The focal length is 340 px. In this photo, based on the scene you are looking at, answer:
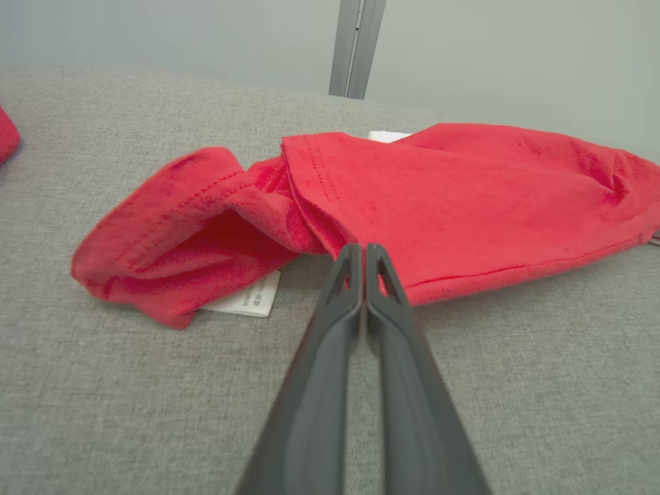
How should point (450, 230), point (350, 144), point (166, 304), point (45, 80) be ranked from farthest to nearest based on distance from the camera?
point (45, 80)
point (350, 144)
point (450, 230)
point (166, 304)

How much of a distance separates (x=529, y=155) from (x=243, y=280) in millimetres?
217

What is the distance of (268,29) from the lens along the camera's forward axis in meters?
0.56

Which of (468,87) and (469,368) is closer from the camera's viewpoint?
(469,368)

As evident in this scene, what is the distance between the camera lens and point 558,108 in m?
0.68

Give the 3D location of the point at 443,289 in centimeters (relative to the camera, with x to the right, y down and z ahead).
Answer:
(4.7, 1.7, 13.6)

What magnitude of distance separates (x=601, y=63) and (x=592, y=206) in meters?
0.64

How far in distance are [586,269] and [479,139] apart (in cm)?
11.1

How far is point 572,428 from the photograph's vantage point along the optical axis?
0.14 metres

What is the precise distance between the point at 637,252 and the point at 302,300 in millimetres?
246

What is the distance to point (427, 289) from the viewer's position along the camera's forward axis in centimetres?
13.4

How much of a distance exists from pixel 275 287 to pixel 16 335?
10.4 cm

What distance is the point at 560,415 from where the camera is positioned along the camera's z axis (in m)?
0.14

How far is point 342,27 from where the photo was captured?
0.56 meters

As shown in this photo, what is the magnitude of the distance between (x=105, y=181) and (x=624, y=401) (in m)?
0.30

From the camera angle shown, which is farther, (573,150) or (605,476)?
(573,150)

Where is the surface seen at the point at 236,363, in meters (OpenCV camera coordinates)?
(-0.038, 0.048, 0.142)

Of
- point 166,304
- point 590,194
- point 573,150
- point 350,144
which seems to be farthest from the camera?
point 573,150

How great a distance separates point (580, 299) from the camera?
0.19m

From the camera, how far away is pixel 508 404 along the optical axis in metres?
0.14

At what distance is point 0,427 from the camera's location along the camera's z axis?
11.7cm

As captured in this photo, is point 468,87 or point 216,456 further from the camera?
point 468,87

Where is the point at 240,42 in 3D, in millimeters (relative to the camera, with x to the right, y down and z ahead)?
(-155, -357, 576)
